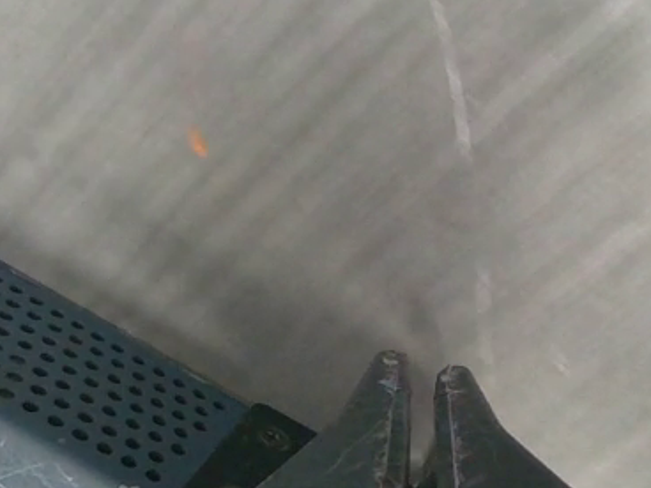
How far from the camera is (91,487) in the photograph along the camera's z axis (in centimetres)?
12.4

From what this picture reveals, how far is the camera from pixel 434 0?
0.472 ft

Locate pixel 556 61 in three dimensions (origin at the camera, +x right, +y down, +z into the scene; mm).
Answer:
(43, -34, 140)

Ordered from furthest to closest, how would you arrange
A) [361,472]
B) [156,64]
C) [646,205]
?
[156,64] → [646,205] → [361,472]

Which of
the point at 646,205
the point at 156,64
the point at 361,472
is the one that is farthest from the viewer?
the point at 156,64

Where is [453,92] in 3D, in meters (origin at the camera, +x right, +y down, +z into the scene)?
(0.025, -0.029, 0.146)

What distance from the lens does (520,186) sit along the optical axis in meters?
0.146

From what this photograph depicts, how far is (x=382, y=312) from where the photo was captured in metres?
0.160

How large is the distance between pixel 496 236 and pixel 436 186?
1.5 cm

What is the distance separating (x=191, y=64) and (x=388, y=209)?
48mm

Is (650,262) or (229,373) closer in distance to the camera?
(650,262)

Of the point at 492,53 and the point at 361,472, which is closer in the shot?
the point at 361,472

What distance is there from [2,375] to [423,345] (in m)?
0.078

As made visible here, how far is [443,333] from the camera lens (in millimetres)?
157

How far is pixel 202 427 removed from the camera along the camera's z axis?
0.151 meters

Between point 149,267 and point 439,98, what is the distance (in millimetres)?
72

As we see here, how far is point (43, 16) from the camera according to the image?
0.543ft

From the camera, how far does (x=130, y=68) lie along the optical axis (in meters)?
0.163

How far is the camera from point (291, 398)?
0.170m

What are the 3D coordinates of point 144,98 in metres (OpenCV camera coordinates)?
(-0.036, -0.029, 0.163)

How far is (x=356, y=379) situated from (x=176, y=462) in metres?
0.044

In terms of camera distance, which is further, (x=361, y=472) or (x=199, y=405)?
(x=199, y=405)

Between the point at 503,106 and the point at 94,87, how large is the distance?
0.272 feet
